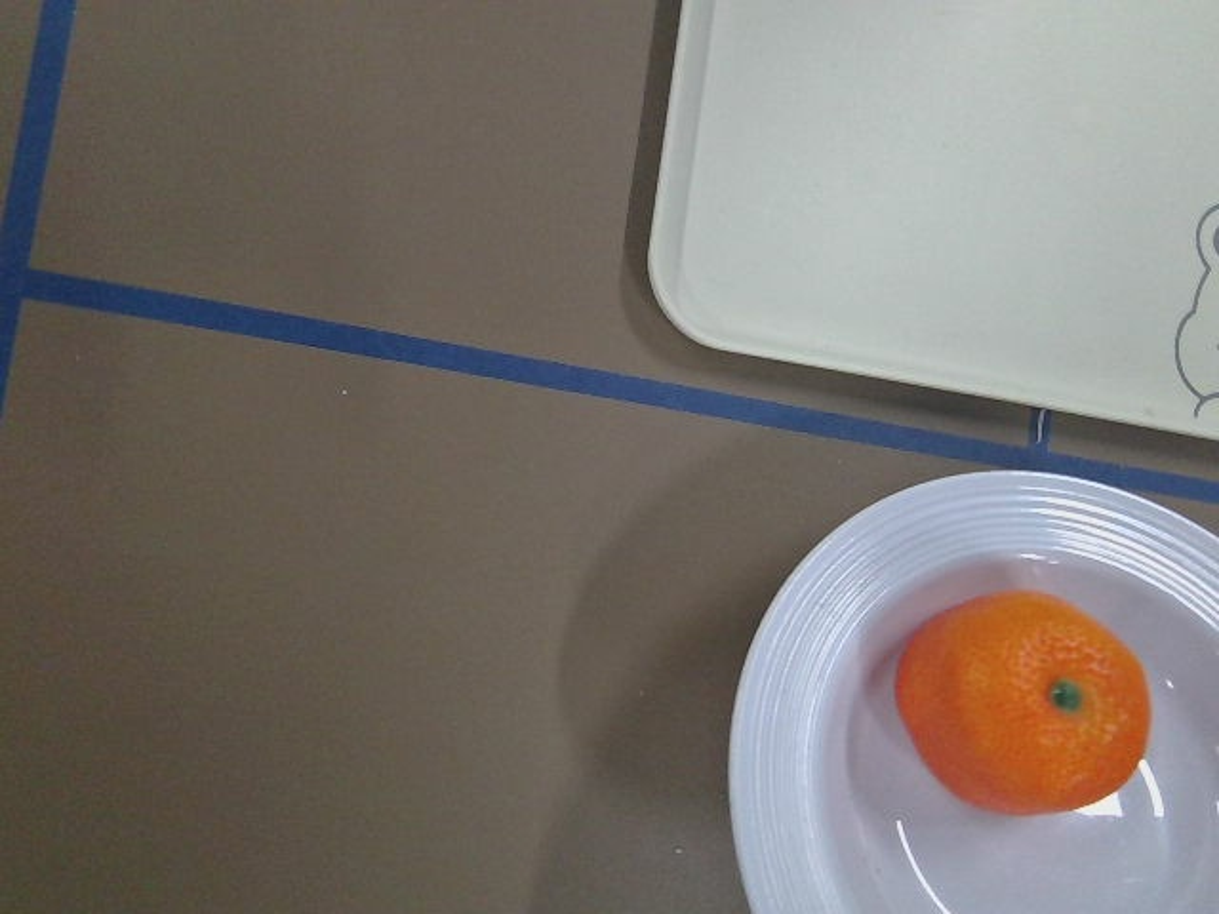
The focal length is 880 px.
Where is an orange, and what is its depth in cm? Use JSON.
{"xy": [1021, 695], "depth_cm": 28.1}
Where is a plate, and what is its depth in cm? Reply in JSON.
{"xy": [844, 827], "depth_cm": 30.9}
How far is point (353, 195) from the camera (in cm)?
31.8
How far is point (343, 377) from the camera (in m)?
0.317
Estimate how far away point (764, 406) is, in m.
0.351
